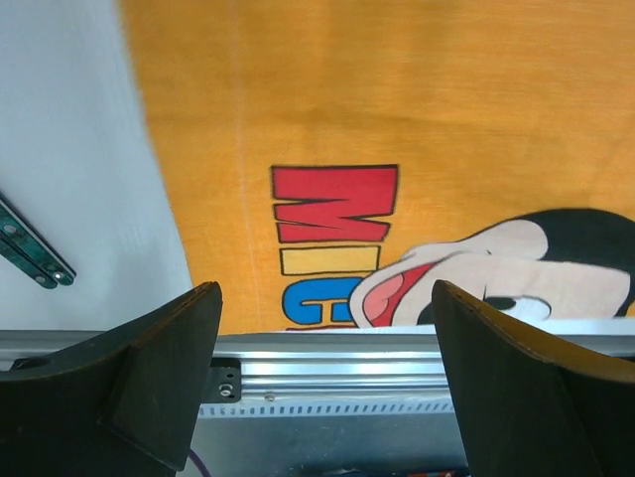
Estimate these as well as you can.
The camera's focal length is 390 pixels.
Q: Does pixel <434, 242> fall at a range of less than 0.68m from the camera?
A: yep
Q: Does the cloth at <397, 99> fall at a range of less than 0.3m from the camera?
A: yep
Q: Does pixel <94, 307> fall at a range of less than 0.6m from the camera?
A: yep
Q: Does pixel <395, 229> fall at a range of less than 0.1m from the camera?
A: nope
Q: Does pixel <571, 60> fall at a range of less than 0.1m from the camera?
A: nope
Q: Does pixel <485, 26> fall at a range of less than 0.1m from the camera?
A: nope
